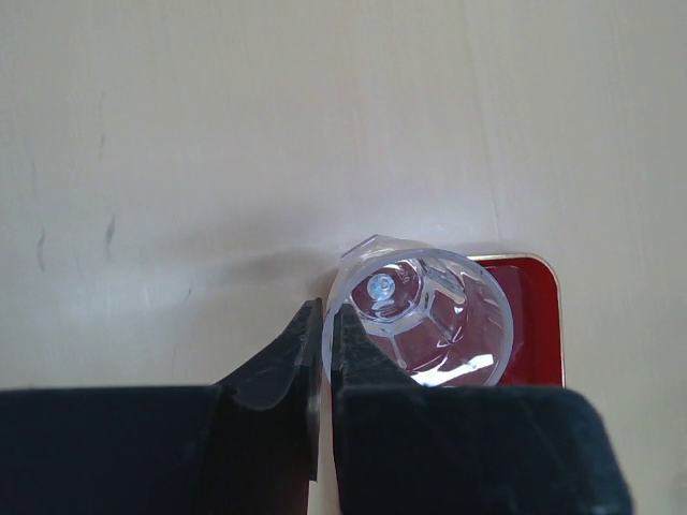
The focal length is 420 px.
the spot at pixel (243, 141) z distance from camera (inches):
10
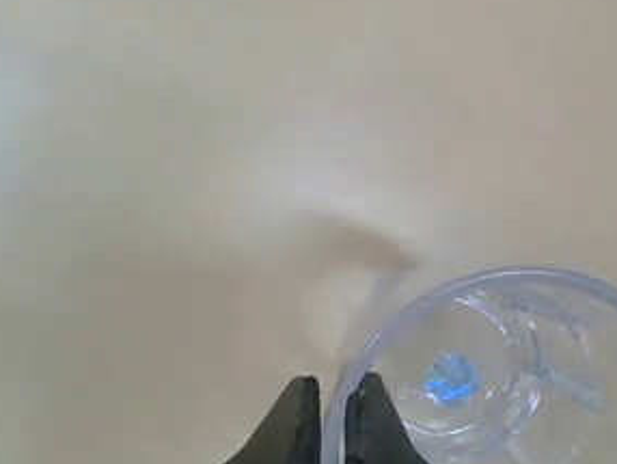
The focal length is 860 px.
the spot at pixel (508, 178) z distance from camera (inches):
10
